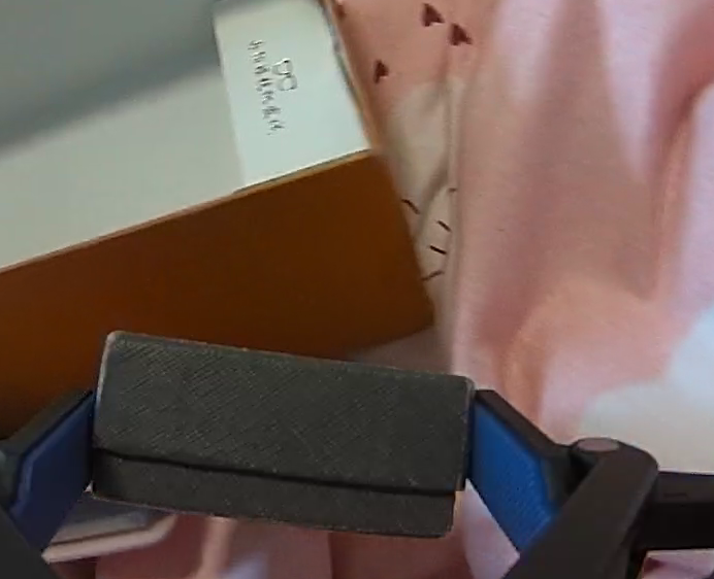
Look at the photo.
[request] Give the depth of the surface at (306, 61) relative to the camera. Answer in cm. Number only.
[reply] 34.4
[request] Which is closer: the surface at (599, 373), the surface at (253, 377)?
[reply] surface at (253, 377)
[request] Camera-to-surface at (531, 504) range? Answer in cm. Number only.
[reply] 10.4
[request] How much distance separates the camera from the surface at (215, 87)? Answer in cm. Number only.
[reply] 39.7
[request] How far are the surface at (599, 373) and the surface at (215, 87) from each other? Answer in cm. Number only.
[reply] 26.6
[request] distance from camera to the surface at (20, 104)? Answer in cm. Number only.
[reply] 42.5
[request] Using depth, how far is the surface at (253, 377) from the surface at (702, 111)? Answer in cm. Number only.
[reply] 16.7
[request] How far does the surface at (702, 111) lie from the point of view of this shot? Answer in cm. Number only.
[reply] 21.4
